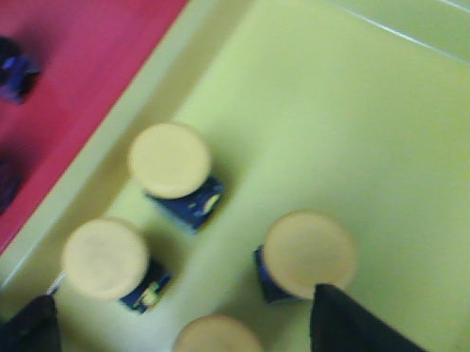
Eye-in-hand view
Report the horizontal and vertical correction that brings the gripper in line with the glossy red tray seen at x=91, y=35.

You point straight at the glossy red tray seen at x=91, y=35 after moving 0.067 meters left and 0.064 meters up.

Report the horizontal and vertical correction that brings the gripper in line with the yellow tray seen at x=334, y=97.

You point straight at the yellow tray seen at x=334, y=97 after moving 0.093 meters right and 0.028 meters up.

Along the approach vector, what's the offset from the TCP to the glossy red tray seen at x=91, y=35?

Moving straight along its axis, the tool tip reaches the level of the glossy red tray seen at x=91, y=35 after 0.250 meters.

what is distance of the yellow tray seen at x=334, y=97 to the camera

The distance between the lens and the yellow tray seen at x=334, y=97 is 0.295 meters.

